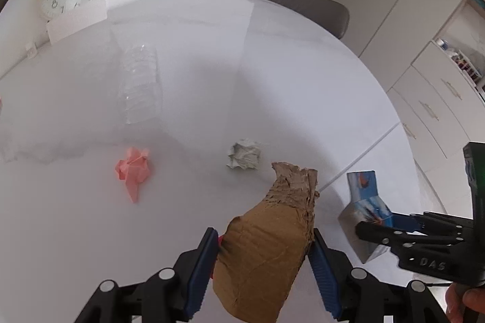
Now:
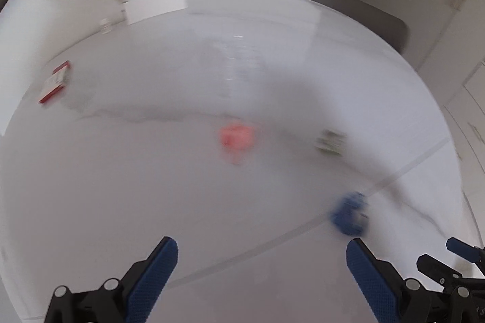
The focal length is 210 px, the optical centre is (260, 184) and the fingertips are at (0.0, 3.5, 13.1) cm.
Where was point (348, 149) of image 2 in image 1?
[263, 160]
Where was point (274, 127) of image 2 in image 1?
[177, 149]
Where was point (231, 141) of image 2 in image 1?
[126, 174]
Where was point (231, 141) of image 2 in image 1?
[126, 173]
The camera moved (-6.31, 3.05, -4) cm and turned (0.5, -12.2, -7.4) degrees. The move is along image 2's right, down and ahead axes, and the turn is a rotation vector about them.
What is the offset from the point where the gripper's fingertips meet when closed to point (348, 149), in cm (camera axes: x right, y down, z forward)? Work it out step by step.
In image 1: (263, 160)
Lens distortion: too large to triangulate
Depth by eye ≈ 29.6 cm
Right of the camera ≈ 13.3 cm
Down from the camera ≈ -5.3 cm
Offset = (right, down, depth) − fingertips = (13.3, -5.3, 29.6) − (0.0, 3.5, 13.1) = (13.3, -8.8, 16.5) cm
Between the fingers? no
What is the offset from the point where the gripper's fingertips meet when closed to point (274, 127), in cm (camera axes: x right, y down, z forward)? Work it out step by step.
In image 1: (177, 149)
Lens distortion: too large to triangulate
Depth by eye ≈ 29.5 cm
Right of the camera ≈ 2.0 cm
Down from the camera ≈ -8.2 cm
Offset = (right, down, depth) − fingertips = (2.0, -8.2, 29.5) − (0.0, 3.5, 13.1) = (2.0, -11.7, 16.4) cm
Between the fingers? no
